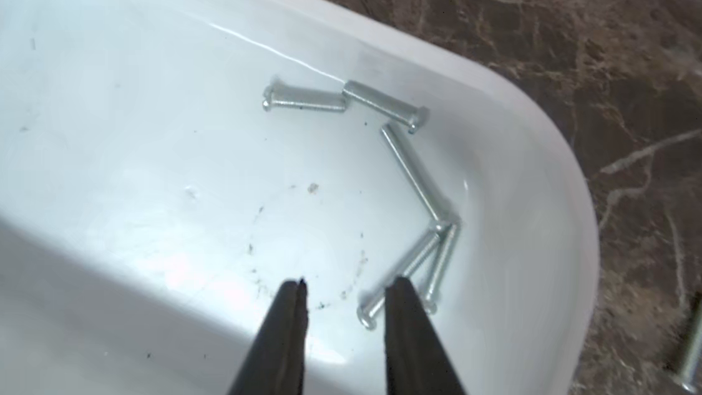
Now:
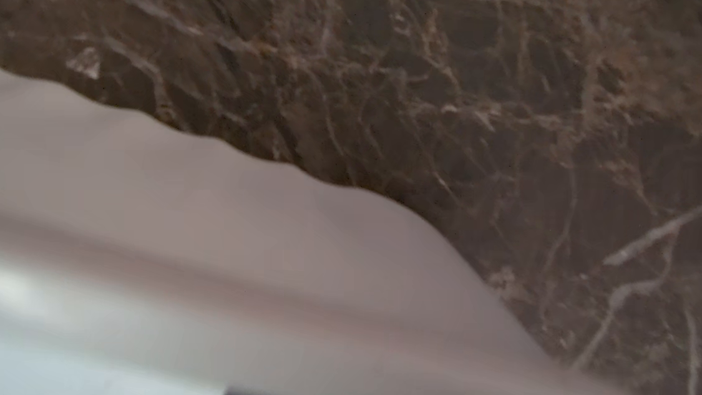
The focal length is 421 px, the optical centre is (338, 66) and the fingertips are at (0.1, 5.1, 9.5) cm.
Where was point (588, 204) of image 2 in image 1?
[586, 130]
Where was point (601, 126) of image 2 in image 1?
[590, 80]
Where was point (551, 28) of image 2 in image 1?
[553, 20]
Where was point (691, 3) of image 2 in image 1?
[644, 6]
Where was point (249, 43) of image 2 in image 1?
[381, 24]
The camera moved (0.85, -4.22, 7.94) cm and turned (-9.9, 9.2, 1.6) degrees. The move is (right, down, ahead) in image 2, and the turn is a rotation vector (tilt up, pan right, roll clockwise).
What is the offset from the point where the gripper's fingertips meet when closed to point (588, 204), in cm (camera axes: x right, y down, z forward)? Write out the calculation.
Match in image 1: (586, 130)
Lens distortion: small
Without the rotation = (586, 130) rotated by (9.9, -9.2, -1.6) degrees = (501, 49)
Disparity in y = 49 − 204 = -155 px
Pixels from centre = 49 − 66 = -17 px
Depth = (focal length × move down − pixels from centre × move ahead) ÷ disparity = (421 × (-4.22) − (-17) × 7.94) ÷ (-155) = (-1776.62 − (-134.98)) ÷ (-155) = -1641.64 ÷ (-155) = 10.6 cm
Right of the camera ≈ 6.3 cm
Down from the camera ≈ 3.3 cm
Offset = (right, down, depth) − fingertips = (6.3, 3.3, 10.6) − (0.1, 5.1, 9.5) = (6.2, -1.8, 1.1) cm
Between the fingers? no
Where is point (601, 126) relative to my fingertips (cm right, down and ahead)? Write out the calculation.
Match in image 1: (590, 80)
Lens distortion: small
Without the rotation = (590, 80) rotated by (9.9, -9.2, -1.6) degrees = (507, 3)
Disparity in y = 3 − 126 = -123 px
Pixels from centre = 3 − 66 = -63 px
Depth = (focal length × move down − pixels from centre × move ahead) ÷ disparity = (421 × (-4.22) − (-63) × 7.94) ÷ (-123) = (-1776.62 − (-500.22)) ÷ (-123) = -1276.4 ÷ (-123) = 10.4 cm
Right of the camera = (x − centre x) × depth ÷ focal length = (601 − 338) × 10.4 ÷ 421 = 6.5 cm
Down from the camera = (y − centre y) × depth ÷ focal length = (126 − 66) × 10.4 ÷ 421 = 1.5 cm
Offset = (right, down, depth) − fingertips = (6.5, 1.5, 10.4) − (0.1, 5.1, 9.5) = (6.4, -3.6, 0.9) cm
Between the fingers? no
